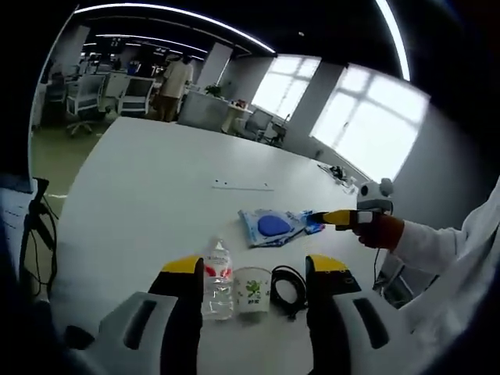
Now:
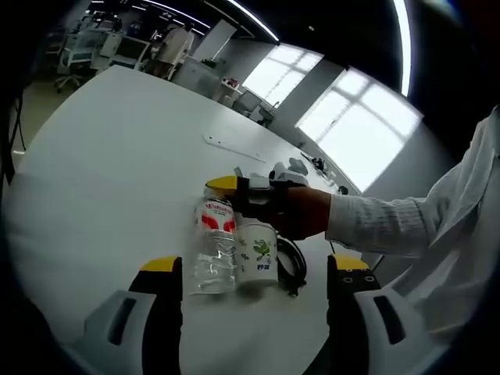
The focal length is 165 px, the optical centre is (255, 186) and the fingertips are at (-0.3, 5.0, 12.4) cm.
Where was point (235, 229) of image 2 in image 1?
[230, 273]
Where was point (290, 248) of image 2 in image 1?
[291, 275]
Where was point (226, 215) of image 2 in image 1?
[223, 264]
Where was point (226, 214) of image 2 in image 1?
[223, 263]
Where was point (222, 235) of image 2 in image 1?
[219, 280]
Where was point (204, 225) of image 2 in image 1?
[206, 272]
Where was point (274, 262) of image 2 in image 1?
[264, 297]
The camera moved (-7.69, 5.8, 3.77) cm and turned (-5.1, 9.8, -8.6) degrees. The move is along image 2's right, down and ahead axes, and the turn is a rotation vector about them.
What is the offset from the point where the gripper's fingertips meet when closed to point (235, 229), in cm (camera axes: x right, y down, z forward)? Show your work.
Match in image 1: (230, 273)
Lens distortion: too large to triangulate
Estimated depth ≈ 21.0 cm
Right of the camera ≈ -2.6 cm
Down from the camera ≈ 5.7 cm
From the fingertips = (right, down, depth) − fingertips = (-2.6, 5.7, 21.0) − (-0.3, 5.0, 12.4) = (-2.3, 0.7, 8.6) cm
Between the fingers? no
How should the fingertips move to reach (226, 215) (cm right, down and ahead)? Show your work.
Match in image 1: (223, 264)
Lens distortion: too large to triangulate
Estimated depth ≈ 21.1 cm
Right of the camera = (x − centre x) × depth ÷ focal length = (226 − 255) × 21.1 ÷ 165 = -3.7 cm
Down from the camera = (y − centre y) × depth ÷ focal length = (215 − 186) × 21.1 ÷ 165 = 3.7 cm
From the fingertips = (right, down, depth) − fingertips = (-3.7, 3.7, 21.1) − (-0.3, 5.0, 12.4) = (-3.4, -1.3, 8.7) cm
Between the fingers? no
